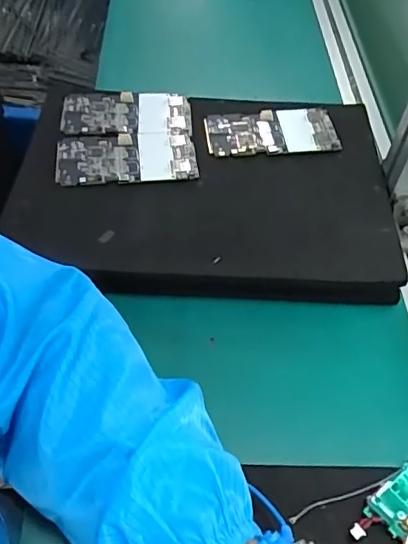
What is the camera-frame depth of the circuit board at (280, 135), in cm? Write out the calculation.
Edges: (206, 137), (335, 128)
True size parallel to the image plane ≈ 13.1 cm
Size in the image = √((335 - 206)² + (137 - 128)²) = 129 px
Focal length ≈ 530 px
Distance from the camera = focal length × true size / size in the image = 530 × 13.1 / 129 = 53.8 cm
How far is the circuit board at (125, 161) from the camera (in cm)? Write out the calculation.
Edges: (55, 162), (194, 154)
True size parallel to the image plane ≈ 13.2 cm
Size in the image = √((194 - 55)² + (162 - 154)²) = 139 px
Distance from the camera = focal length × true size / size in the image = 530 × 13.2 / 139 = 50.3 cm
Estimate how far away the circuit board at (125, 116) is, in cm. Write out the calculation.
Edges: (61, 115), (190, 111)
True size parallel to the image plane ≈ 12.9 cm
Size in the image = √((190 - 61)² + (115 - 111)²) = 129 px
Distance from the camera = focal length × true size / size in the image = 530 × 12.9 / 129 = 53.0 cm
